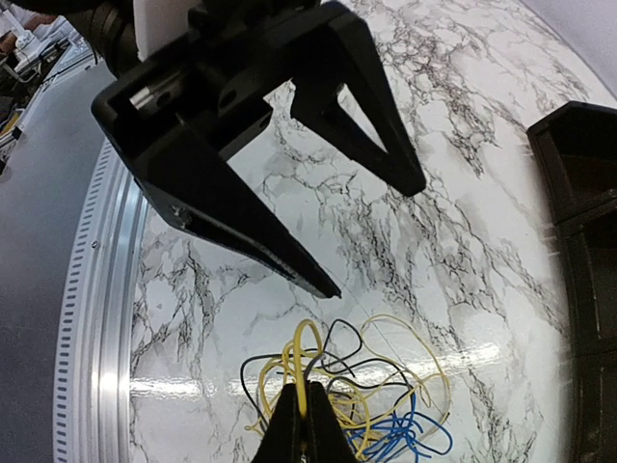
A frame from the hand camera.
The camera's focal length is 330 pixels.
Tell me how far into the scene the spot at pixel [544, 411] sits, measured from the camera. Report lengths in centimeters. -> Approximately 19.8 centimeters.
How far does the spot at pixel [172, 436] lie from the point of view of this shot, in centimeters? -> Roughly 24.9 centimeters from the viewpoint.
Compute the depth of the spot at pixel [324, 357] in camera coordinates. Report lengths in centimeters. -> It's 26.3 centimeters away.
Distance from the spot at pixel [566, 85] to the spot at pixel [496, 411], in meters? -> Estimated: 0.458 meters.
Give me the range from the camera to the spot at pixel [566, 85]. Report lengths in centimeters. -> It's roughly 35.5 centimeters from the lens.
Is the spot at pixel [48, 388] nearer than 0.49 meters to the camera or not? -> yep
